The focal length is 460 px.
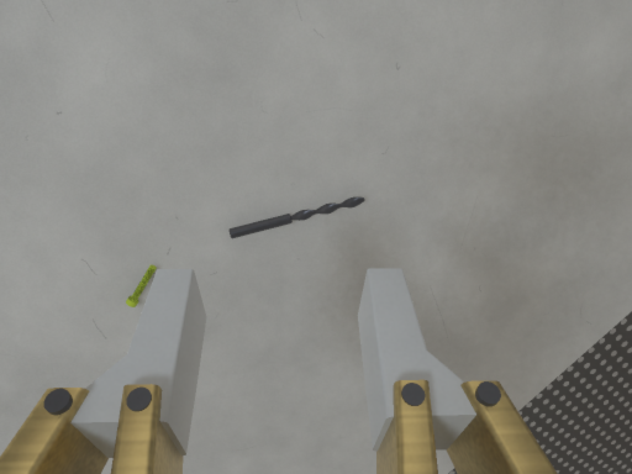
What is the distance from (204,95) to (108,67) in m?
0.044

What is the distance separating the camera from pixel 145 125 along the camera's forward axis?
0.224 m

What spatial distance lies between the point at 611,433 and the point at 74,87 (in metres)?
1.831

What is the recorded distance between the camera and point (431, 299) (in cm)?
30.7

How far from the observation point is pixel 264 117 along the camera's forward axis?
23.5cm

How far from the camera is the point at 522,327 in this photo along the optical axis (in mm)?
337

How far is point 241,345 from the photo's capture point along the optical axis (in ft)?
0.948

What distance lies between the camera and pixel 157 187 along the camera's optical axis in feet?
0.780

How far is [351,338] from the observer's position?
306 millimetres

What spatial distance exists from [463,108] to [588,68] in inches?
3.09

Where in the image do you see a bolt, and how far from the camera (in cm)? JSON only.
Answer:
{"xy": [142, 284], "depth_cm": 25.3}

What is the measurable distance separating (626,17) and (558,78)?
0.048 meters

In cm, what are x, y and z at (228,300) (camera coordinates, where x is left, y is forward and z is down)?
(5.2, 27.4, 3.8)

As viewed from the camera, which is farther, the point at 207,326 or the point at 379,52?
the point at 207,326

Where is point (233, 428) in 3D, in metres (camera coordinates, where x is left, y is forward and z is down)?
(0.057, 0.316, 0.133)

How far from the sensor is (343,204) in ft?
0.852

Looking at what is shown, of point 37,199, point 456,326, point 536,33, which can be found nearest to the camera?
point 37,199

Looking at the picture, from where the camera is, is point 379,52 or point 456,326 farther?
point 456,326
